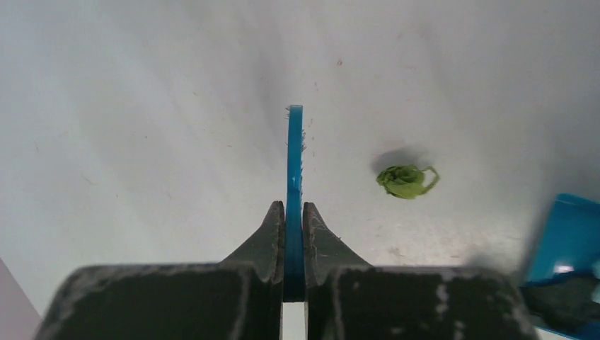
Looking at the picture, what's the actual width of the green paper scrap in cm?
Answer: 2.9 cm
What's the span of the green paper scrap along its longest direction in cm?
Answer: 5.5 cm
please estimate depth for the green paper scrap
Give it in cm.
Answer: 25.7 cm
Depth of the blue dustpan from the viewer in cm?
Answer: 26.2 cm
